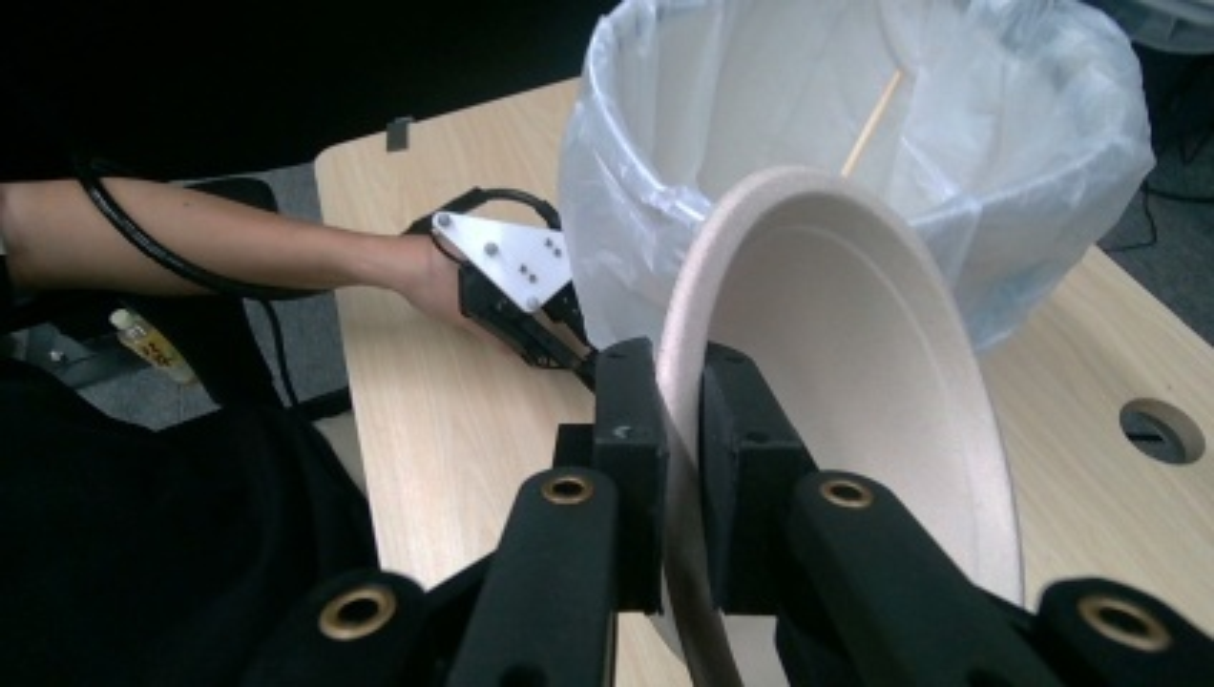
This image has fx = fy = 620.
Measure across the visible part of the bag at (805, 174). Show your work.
Real span ≈ 22.6 cm
Edges: (559, 174), (1143, 174)
Span in the image = 1143 − 559 = 584 px
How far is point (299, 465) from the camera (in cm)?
50.1
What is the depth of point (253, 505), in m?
0.472
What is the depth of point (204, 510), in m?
0.442
